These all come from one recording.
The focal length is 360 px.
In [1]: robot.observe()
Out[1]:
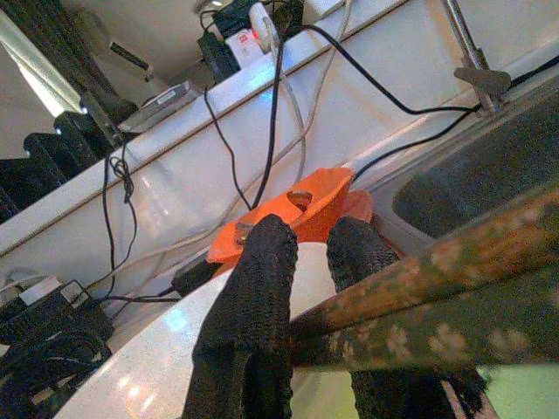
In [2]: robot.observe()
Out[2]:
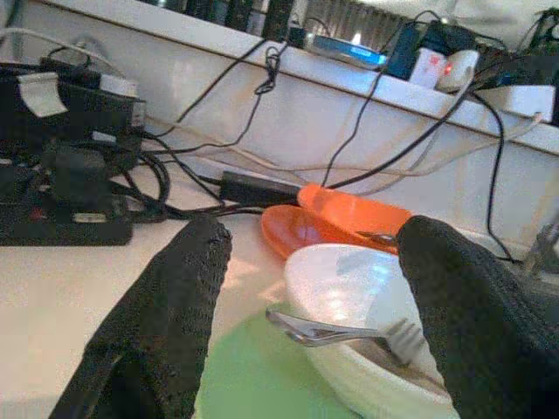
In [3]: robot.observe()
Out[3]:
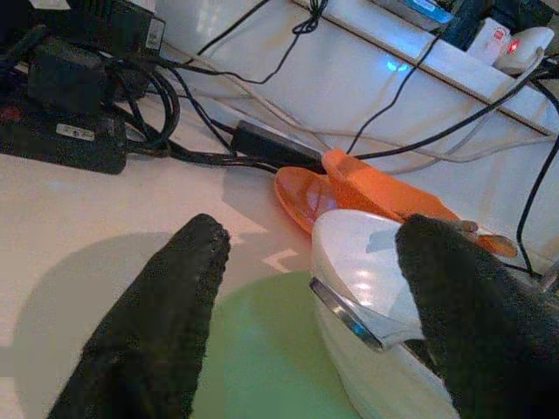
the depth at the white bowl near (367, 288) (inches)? 8.1
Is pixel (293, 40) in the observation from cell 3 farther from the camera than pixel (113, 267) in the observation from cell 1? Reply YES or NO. NO
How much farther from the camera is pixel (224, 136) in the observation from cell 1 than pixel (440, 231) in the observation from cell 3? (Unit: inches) 17.7
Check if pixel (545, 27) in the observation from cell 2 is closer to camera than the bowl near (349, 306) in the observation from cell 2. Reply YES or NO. NO
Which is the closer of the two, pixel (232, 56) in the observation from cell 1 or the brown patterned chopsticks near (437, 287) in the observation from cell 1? brown patterned chopsticks near (437, 287) in the observation from cell 1
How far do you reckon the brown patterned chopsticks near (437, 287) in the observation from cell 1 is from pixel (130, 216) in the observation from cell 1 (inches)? 22.6
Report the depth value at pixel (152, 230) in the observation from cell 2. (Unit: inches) 15.0
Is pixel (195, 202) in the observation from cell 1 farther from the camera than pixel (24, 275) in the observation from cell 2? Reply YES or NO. YES
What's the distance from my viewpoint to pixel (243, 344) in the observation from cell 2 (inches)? 8.7
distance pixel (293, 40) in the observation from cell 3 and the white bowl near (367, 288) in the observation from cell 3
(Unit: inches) 15.3
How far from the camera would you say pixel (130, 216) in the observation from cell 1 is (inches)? 22.1
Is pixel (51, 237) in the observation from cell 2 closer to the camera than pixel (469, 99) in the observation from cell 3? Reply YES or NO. YES
